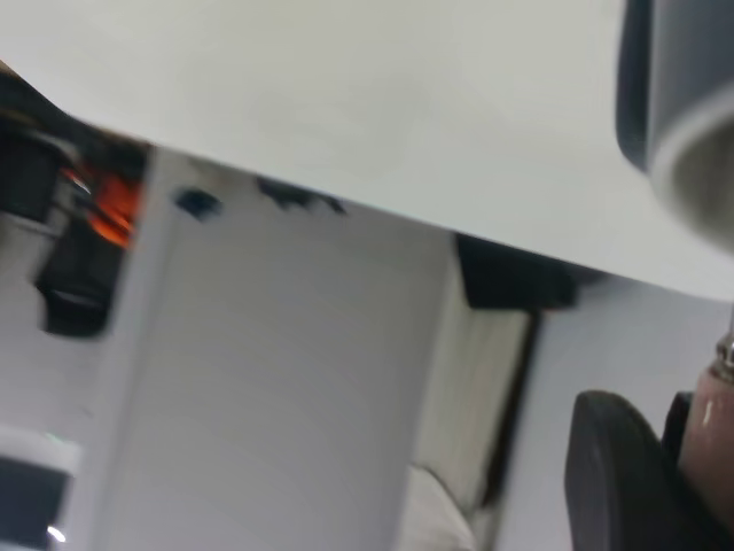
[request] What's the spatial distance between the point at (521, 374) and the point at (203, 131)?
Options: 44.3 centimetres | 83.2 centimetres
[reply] 83.2 centimetres
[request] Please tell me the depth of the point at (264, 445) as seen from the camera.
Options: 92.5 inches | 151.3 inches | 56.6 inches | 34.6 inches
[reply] 56.6 inches
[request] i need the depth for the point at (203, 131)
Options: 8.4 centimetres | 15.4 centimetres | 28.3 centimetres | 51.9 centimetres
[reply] 51.9 centimetres
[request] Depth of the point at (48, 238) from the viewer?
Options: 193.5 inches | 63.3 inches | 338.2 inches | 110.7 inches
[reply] 110.7 inches
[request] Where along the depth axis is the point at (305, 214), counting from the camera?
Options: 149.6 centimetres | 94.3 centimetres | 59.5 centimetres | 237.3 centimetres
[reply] 149.6 centimetres
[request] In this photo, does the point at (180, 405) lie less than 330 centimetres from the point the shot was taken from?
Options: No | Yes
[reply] Yes
